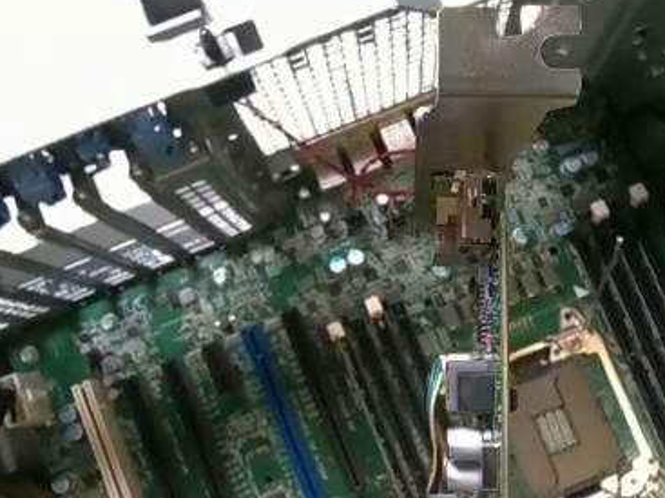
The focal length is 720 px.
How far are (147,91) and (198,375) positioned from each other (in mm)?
174

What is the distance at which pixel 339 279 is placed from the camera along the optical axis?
35.0 centimetres

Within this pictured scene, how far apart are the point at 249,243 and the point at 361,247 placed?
0.182 ft

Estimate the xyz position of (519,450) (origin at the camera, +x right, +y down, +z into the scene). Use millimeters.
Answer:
(88, 95, 323)

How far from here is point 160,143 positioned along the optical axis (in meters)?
0.242

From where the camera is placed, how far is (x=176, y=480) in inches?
13.33

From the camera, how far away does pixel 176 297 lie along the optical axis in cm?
35.6

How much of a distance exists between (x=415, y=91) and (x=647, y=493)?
8.34 inches

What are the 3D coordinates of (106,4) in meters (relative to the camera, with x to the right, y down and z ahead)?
(-0.121, -0.132, 0.408)

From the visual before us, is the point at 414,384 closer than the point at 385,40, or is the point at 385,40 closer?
the point at 385,40

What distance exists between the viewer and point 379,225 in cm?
35.2

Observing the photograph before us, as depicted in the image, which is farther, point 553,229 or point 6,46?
point 6,46

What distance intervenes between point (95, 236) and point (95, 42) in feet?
0.542

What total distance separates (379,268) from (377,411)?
0.069 meters

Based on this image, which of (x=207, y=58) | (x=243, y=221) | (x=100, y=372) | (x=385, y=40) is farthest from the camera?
(x=100, y=372)

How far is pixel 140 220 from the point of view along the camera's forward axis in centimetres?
28.3

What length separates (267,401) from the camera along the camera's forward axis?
0.337 meters

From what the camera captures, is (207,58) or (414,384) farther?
(414,384)

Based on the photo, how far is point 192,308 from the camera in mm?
355

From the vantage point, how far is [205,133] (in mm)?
255

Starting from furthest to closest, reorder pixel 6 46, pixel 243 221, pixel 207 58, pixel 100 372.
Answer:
1. pixel 6 46
2. pixel 100 372
3. pixel 243 221
4. pixel 207 58

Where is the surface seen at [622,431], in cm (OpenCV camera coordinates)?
(13.7, 8.7, 32.1)

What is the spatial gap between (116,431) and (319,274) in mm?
122
